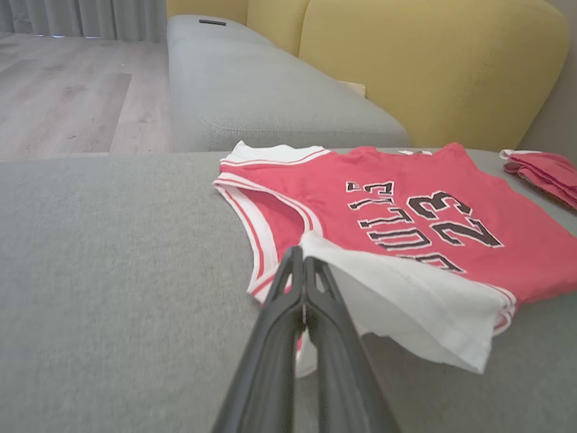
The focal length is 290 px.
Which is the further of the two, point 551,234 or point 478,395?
point 551,234

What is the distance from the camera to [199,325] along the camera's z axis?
0.628ft

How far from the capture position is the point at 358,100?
861mm

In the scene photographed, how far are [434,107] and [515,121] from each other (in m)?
0.227

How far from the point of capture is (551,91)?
2.464 ft

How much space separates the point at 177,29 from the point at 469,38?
1.582 metres

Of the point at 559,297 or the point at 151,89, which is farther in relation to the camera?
the point at 151,89

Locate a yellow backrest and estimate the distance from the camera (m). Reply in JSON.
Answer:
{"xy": [428, 67], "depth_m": 0.760}

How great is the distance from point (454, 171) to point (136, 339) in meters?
0.452

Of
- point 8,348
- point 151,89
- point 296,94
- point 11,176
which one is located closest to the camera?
point 8,348

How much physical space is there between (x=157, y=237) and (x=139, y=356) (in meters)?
0.104

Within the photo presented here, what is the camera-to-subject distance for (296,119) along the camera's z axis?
0.661m

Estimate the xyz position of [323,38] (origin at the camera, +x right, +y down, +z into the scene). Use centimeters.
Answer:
(15.4, -78.2, 129.9)

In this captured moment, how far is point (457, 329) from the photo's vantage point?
0.421ft

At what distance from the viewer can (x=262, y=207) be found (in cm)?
29.4

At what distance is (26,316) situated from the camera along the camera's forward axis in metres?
0.182

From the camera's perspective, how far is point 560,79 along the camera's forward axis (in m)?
0.730

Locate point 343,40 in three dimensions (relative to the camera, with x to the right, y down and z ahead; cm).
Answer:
(21.4, -68.4, 114.8)
